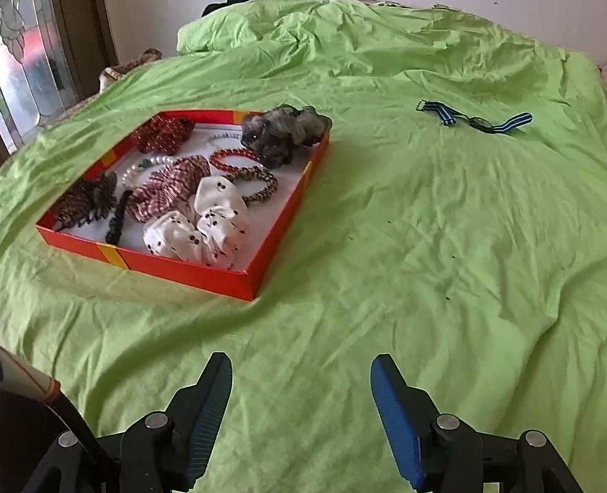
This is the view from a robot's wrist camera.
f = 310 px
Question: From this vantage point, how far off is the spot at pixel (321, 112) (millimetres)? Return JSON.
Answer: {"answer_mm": 443}

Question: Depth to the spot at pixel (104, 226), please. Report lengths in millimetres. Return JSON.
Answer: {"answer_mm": 270}

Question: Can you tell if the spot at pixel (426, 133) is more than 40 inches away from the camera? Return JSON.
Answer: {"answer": false}

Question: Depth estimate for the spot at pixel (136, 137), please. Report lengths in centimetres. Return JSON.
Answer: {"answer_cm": 34.6}

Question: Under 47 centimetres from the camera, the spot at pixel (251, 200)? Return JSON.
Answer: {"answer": true}

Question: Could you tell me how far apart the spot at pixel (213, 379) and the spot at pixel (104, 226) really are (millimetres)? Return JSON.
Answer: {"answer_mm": 254}

